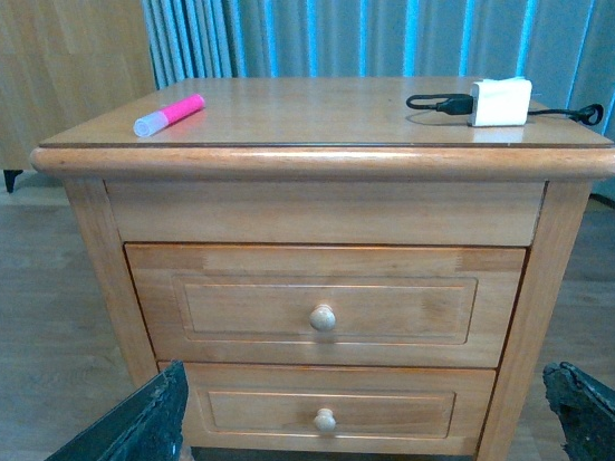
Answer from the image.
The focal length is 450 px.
Ranking the objects by how close they appear to the image's bottom edge, closest first, does the white charger located at <500, 101> rank above the small round knob located at <323, 318>?
Answer: no
Looking through the camera, which side of the pink marker located at <171, 115> does the white charger located at <500, 101> sit on, right or left?
Answer: right
With the camera turned upside down around its lens axis, which side of the pink marker located at <171, 115> would the small round knob located at <323, 318> be on, left or right?
Answer: left
For someone standing behind the camera and facing the same way, is the white charger located at <500, 101> to their left or right of the small round knob located at <323, 318>?
Answer: right
